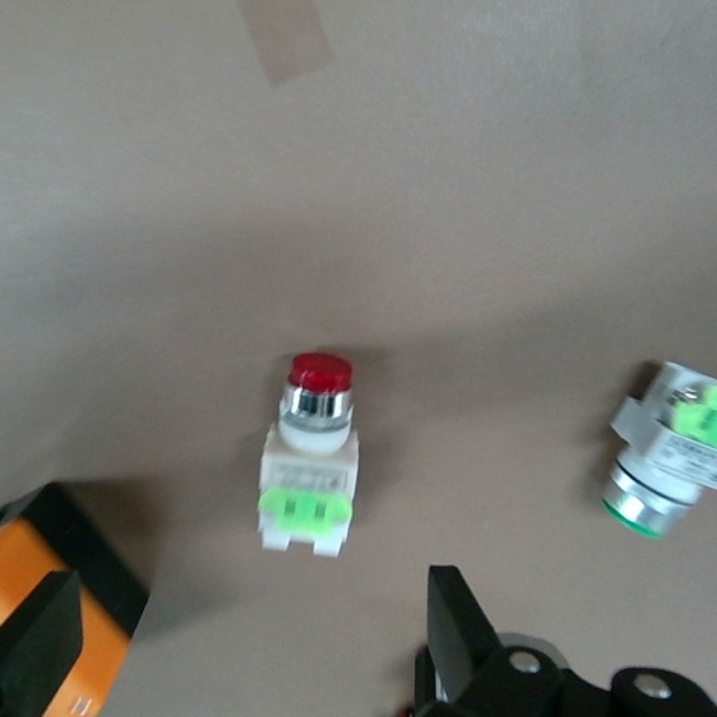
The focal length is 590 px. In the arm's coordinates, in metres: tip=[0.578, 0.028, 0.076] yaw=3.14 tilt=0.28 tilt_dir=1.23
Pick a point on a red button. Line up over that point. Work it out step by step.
Red button: at (318, 374)
Going straight down, the gripper lands at: (283, 462)
Gap right in the image: about 0.014 m
Gap up in the image: about 0.035 m
Image right, in the arm's axes = (cos(yaw), sin(yaw)) = (cos(3.14), sin(3.14)) = (-1.000, 0.002)
Image up, in the arm's axes = (-sin(yaw), cos(yaw)) = (-0.002, -1.000)
Move = gap right * image right + gap up * image up = 0.014 * (-1.000, 0.002) + 0.035 * (-0.002, -1.000) = (-0.014, -0.035) m
New position = tip + move = (0.578, 0.028) + (-0.014, -0.035) = (0.564, -0.007) m
Length of the move = sqrt((-0.014)^2 + (-0.035)^2) = 0.038 m
Already lined up (within 0.02 m)? 0.038 >= 0.02, so no
